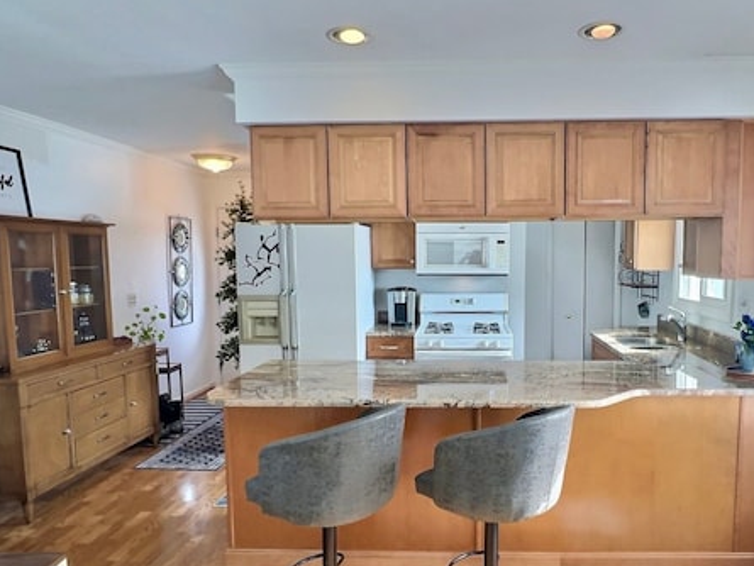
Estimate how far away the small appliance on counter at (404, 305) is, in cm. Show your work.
Edges: (402, 287), (402, 328)
Actual span ≈ 36.6 cm
Span in pixels = 328 - 287 = 41 px
Focal length ≈ 570 px
Depth = focal length × actual span / span in pixels = 570 × 36.6 / 41 = 508.8 cm
